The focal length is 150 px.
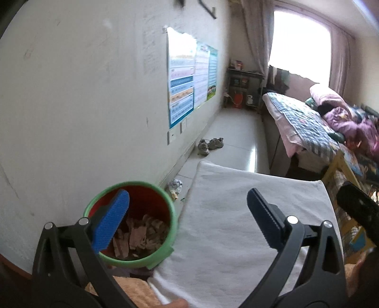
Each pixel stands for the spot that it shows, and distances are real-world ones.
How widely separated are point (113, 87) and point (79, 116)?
0.153m

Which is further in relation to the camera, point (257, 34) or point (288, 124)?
point (257, 34)

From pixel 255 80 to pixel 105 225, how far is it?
2945 millimetres

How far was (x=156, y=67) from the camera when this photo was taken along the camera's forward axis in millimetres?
576

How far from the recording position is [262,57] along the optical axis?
6.771ft

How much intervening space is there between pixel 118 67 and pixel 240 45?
271.9 centimetres

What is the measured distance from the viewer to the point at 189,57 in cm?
84.7

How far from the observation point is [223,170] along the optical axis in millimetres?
482

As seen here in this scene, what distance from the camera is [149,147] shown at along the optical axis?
2.314 feet

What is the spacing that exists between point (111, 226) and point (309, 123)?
133.4 cm

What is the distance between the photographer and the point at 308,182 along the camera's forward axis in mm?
415

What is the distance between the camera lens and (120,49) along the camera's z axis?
0.365m

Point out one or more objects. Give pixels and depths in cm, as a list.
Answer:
- white cloth (237, 213): 34.3 cm
- crumpled paper wad (175, 185): 97.1 cm
- bed (308, 123): 85.7 cm

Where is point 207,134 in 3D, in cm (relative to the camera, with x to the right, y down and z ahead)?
(21.0, -16.8, 163.4)

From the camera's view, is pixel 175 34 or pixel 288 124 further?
pixel 288 124

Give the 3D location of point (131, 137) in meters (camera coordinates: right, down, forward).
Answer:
(-0.234, -0.045, 0.558)

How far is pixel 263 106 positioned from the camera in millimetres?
2236

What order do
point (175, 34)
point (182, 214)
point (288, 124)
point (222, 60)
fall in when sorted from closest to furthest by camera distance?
point (182, 214) → point (175, 34) → point (288, 124) → point (222, 60)
